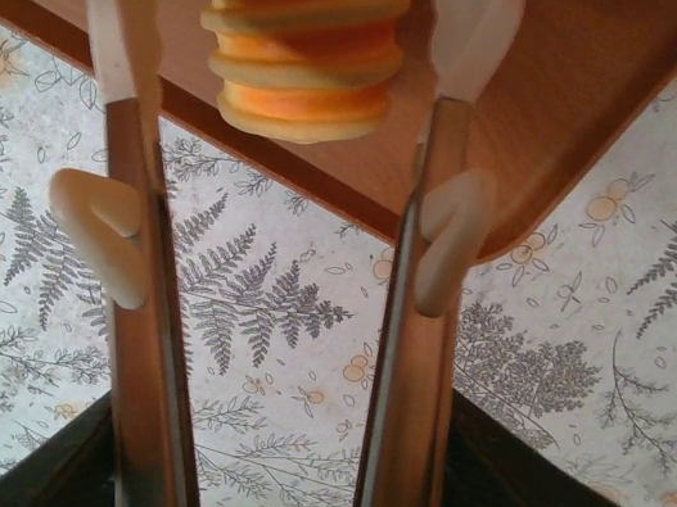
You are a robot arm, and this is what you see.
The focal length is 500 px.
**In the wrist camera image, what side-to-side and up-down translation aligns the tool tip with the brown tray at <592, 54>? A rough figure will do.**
right 12 centimetres, up 5 centimetres

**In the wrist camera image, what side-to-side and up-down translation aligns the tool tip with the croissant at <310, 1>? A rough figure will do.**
right 1 centimetre, up 7 centimetres

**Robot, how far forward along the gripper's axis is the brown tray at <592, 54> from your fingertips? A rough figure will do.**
approximately 12 centimetres

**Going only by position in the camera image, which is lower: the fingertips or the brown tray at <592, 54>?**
the fingertips

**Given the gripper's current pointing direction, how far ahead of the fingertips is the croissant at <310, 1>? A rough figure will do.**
approximately 8 centimetres

